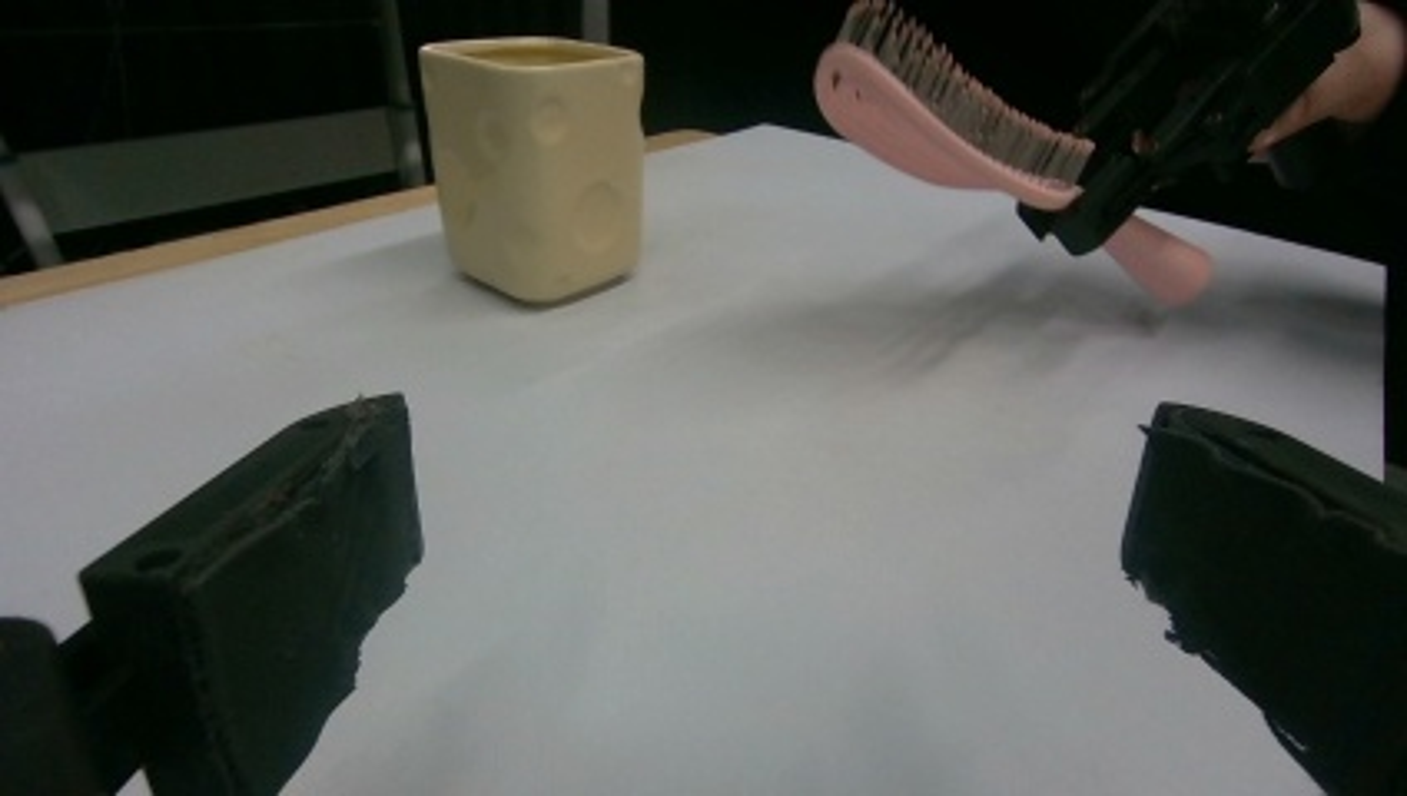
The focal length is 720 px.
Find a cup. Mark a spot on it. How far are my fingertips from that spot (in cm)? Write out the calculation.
Where the fingertips would meet: at (764, 446), depth ≈ 11.4 cm
Cup: at (539, 160), depth ≈ 30.8 cm
Ahead = object depth - fingertip depth = 30.8 - 11.4 = 19.4 cm
Right of the fingertips ≈ -8.0 cm
Down from the fingertips ≈ -11.0 cm
Straight-line distance = √(ahead² + right² + down²) = √(19.4² + (-8.0)² + (-11.0)²) = 23.7 cm
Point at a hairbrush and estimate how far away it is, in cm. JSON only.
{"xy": [960, 127], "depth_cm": 26.7}
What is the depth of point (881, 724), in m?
0.176
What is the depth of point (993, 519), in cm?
24.3
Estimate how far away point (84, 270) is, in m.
0.411
